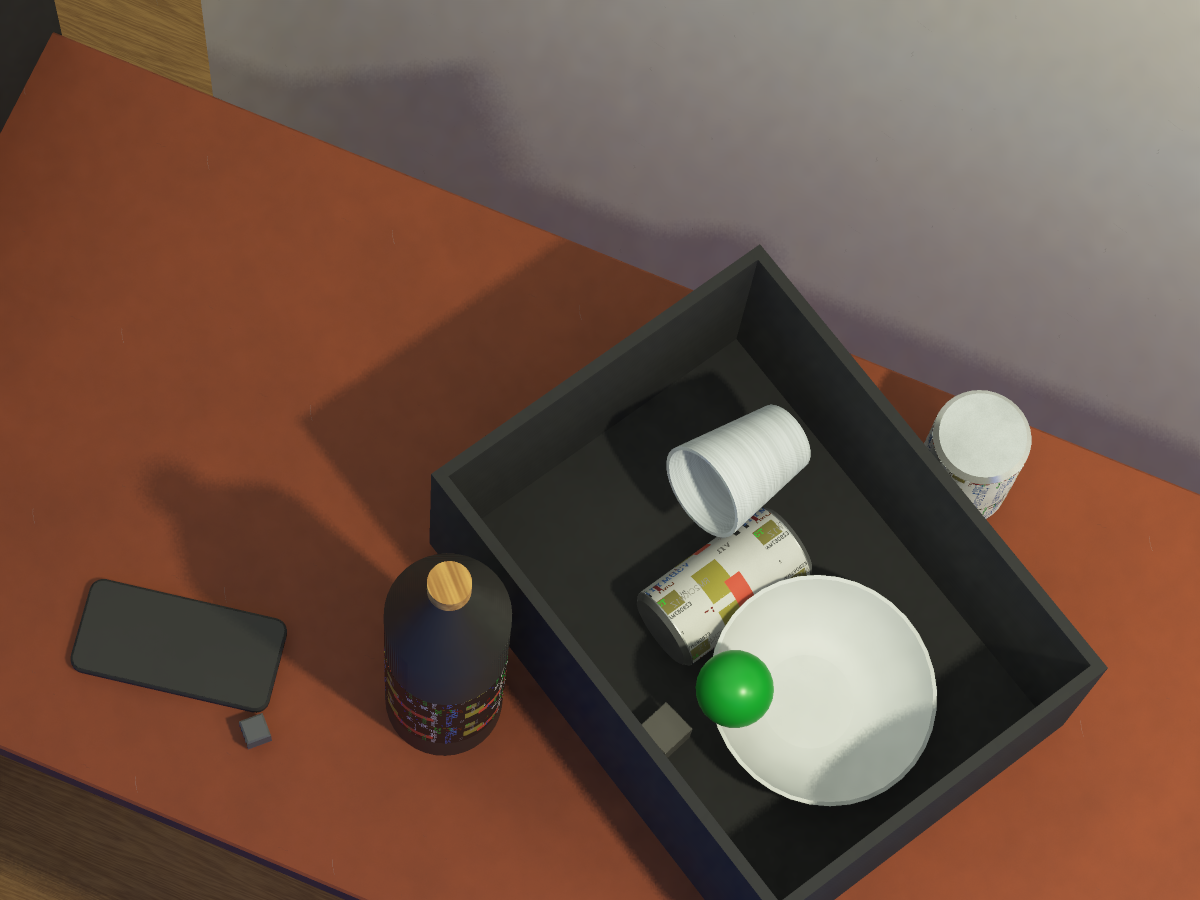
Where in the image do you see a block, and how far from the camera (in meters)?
(667,729), 2.462 meters

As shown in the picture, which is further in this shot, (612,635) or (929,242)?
(929,242)

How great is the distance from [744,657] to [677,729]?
100mm

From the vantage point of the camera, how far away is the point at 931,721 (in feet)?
8.076

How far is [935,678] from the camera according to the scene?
251.6 cm

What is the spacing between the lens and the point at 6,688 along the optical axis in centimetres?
247.6

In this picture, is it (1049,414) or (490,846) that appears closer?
(490,846)

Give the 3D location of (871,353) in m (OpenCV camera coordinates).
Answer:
(0.269, -0.096, 3.295)

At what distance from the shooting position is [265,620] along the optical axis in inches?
98.25

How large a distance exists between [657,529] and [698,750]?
0.175 meters

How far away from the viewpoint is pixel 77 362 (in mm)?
2561

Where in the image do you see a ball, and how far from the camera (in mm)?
[734, 689], 2382 mm

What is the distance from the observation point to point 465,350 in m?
2.582

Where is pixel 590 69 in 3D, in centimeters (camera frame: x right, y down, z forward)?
(-0.8, -33.9, 295.8)

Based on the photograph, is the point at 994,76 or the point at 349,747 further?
the point at 994,76

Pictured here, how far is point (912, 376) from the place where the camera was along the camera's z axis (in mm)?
3307

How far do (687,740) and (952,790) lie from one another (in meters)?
0.234

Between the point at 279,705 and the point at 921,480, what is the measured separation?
1.664 ft

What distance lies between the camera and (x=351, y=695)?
8.167 feet
